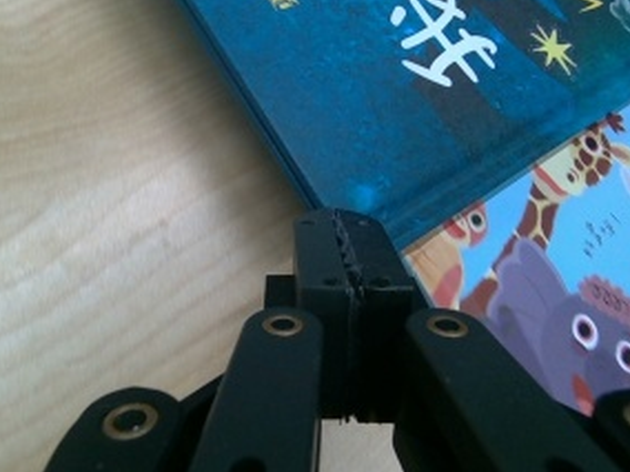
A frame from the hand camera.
Operator: Work out how far the spot at <131, 27> is from the camera's viewpoint.
Options: 13.3 centimetres | 21.7 centimetres
Robot: 13.3 centimetres
Operator: how far away is the spot at <296, 74> from the camera in this shot
Options: 5.8 centimetres | 25.4 centimetres | 12.2 centimetres
Robot: 12.2 centimetres
Operator: From where this photo was taken, how far away is the spot at <285, 74>?
Options: 12.0 centimetres | 7.8 centimetres | 5.0 centimetres
Robot: 12.0 centimetres
Operator: The spot at <535, 169> closer than the spot at <360, 470>?
Options: Yes | No
Robot: No
Operator: What is the direct line distance between the spot at <131, 27> and the spot at <498, 158>?
Options: 6.0 centimetres | 10.7 centimetres | 1.9 centimetres | 3.3 centimetres
Robot: 10.7 centimetres
Operator: Which is further into the scene, the spot at <291, 371> or the spot at <498, 158>?
Options: the spot at <498, 158> | the spot at <291, 371>
Robot: the spot at <498, 158>
